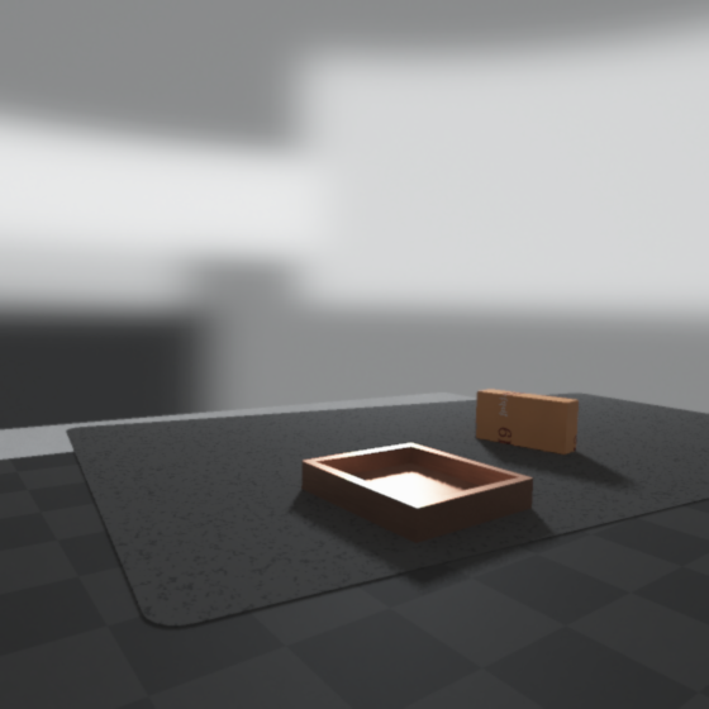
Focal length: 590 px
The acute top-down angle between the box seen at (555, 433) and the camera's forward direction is 48°.
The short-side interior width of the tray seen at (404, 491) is 3.2 in.
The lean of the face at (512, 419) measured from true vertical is 0°.
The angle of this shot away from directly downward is 86°.
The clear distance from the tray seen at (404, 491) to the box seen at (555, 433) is 4.8 in.
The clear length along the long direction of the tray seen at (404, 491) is 3.5 in.
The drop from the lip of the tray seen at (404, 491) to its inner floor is 0.5 in.
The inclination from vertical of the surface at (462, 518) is 0°.
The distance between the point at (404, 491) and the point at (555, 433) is 7.3 in.
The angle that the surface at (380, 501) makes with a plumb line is 0°.
